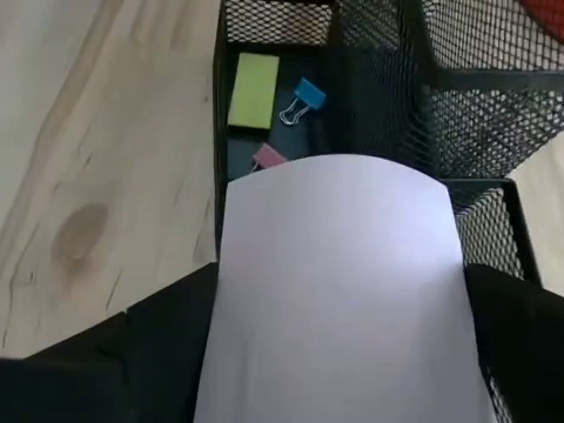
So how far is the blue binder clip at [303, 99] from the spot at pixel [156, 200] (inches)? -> 3.4 in
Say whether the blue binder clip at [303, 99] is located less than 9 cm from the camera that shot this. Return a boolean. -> false
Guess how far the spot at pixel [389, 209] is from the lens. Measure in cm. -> 9.5 cm
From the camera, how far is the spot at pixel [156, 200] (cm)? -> 17.3 cm
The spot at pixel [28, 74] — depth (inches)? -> 7.6 in
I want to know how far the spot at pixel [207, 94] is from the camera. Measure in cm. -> 19.7 cm
